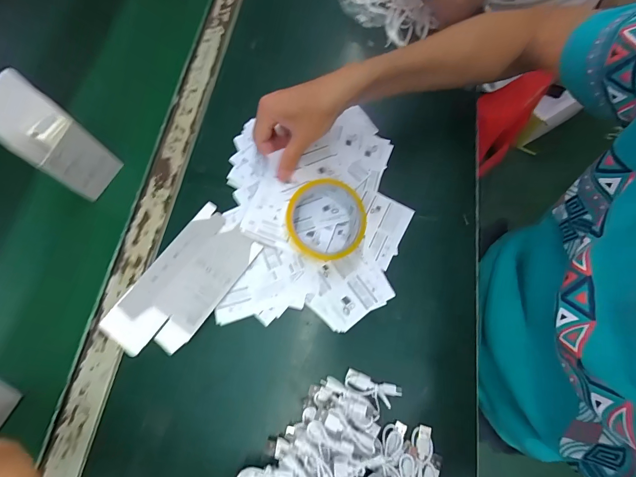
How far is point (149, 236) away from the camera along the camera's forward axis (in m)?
0.438

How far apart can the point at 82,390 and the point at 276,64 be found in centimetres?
52.2

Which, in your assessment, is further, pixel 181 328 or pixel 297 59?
pixel 297 59

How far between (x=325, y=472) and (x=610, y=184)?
384 millimetres

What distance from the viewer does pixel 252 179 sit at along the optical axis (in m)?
0.455

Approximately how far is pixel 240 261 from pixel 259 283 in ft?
0.118

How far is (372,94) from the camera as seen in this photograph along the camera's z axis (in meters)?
0.393

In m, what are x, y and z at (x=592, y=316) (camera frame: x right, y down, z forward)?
(0.225, 0.064, 0.280)

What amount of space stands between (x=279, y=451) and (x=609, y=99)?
468mm

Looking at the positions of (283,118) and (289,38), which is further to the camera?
(289,38)

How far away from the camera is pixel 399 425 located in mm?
373

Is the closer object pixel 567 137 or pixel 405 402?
pixel 405 402

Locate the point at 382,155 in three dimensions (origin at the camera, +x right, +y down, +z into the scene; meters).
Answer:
(0.089, -0.117, 0.467)

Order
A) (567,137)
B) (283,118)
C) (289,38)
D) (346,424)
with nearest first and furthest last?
(346,424) < (283,118) < (289,38) < (567,137)

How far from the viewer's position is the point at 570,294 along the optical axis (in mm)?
298

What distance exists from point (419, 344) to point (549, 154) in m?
1.127

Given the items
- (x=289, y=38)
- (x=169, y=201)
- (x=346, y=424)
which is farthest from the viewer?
(x=289, y=38)

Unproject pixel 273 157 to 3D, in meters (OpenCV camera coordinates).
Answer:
(-0.058, -0.107, 0.444)

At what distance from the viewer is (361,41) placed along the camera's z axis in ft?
1.755

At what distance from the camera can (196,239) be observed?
16.76 inches

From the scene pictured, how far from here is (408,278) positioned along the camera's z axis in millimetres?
430

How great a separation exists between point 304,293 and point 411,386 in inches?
6.27

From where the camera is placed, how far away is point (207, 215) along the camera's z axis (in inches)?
17.27
